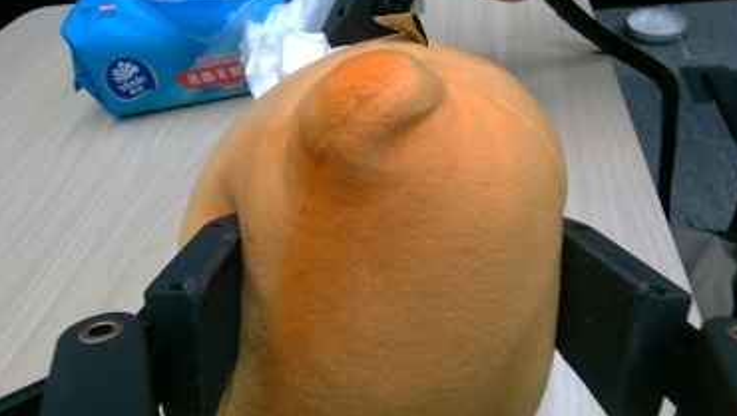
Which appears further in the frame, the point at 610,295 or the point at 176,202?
the point at 176,202

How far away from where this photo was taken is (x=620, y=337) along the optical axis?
71mm

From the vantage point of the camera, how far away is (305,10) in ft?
0.408

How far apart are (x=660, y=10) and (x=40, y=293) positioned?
1.668m

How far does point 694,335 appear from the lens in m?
0.067

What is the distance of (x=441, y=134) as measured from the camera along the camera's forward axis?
73 millimetres

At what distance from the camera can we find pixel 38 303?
212 mm

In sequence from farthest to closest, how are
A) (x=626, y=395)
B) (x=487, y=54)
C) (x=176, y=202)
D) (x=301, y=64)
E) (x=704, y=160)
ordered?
(x=704, y=160), (x=487, y=54), (x=176, y=202), (x=301, y=64), (x=626, y=395)

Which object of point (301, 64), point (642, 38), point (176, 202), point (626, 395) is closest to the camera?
point (626, 395)

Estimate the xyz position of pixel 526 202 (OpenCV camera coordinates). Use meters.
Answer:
(0.027, -0.001, 0.076)

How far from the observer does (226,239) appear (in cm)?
8.1

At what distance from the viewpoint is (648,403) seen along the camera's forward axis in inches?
2.78

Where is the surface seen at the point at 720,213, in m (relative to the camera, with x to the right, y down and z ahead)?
(0.731, 0.013, 0.917)

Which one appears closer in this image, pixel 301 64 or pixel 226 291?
pixel 226 291

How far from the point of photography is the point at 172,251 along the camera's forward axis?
0.222 meters

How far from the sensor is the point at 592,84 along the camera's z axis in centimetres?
26.6

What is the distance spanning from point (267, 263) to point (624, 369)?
62 millimetres

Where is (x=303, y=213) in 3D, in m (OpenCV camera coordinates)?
(-0.011, 0.001, 0.075)

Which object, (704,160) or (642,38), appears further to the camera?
(642,38)

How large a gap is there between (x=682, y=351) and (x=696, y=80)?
143.7 centimetres

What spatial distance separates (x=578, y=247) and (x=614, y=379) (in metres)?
0.023

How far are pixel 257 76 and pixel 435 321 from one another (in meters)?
0.089

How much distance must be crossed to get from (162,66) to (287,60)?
0.655ft
